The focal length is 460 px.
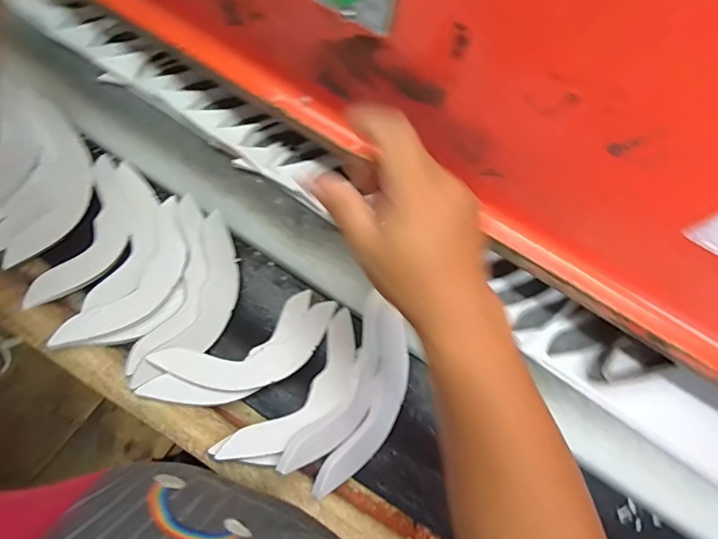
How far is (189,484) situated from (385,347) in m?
0.232

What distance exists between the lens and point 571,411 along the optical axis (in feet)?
1.551

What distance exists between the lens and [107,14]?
55.0 centimetres

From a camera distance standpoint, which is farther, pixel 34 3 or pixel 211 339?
pixel 34 3

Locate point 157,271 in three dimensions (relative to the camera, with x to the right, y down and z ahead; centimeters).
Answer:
(-21.3, 0.2, 49.0)

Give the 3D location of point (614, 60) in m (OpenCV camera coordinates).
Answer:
(0.136, -0.111, 0.247)

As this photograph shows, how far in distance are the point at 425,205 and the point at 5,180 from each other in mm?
479

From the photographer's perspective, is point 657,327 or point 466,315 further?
point 657,327

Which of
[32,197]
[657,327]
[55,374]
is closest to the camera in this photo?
[657,327]

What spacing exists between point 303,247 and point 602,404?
1.129 ft

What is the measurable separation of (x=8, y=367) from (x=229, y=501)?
128.1 cm

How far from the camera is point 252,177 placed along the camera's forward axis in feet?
1.706

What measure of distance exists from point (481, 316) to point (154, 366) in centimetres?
30.4

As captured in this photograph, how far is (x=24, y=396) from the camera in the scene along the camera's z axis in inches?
48.95

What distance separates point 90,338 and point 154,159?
21.1cm

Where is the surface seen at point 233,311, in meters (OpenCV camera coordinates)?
(-0.134, 0.045, 0.494)

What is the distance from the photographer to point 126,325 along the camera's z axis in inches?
17.82

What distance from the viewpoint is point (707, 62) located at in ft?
0.729

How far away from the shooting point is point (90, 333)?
1.427 feet

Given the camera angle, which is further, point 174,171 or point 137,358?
point 174,171

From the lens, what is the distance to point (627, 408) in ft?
1.521

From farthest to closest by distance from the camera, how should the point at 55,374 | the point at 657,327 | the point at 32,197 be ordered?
the point at 55,374
the point at 32,197
the point at 657,327

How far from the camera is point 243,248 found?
0.527m
